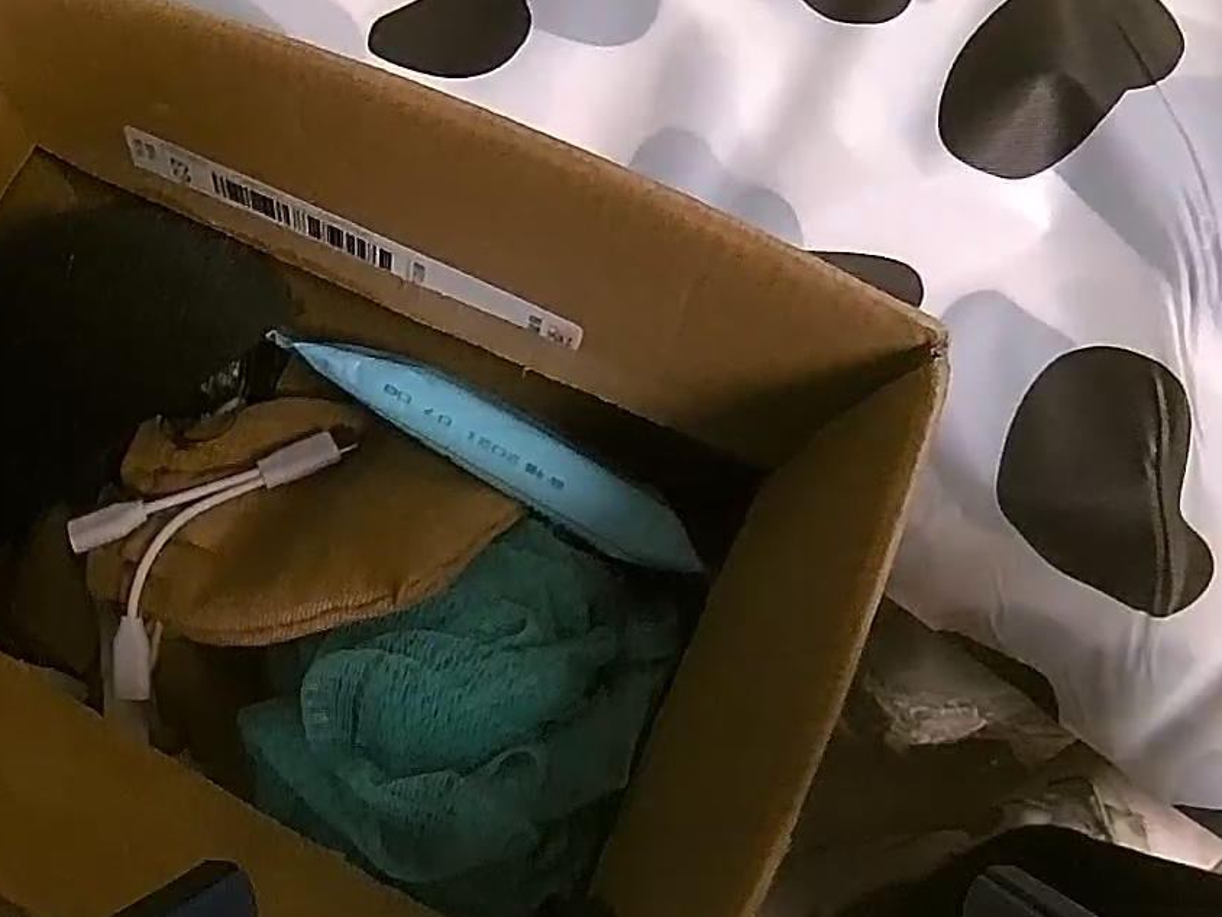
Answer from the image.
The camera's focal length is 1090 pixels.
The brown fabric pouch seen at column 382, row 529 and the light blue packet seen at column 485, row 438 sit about 3.3 cm from each other.
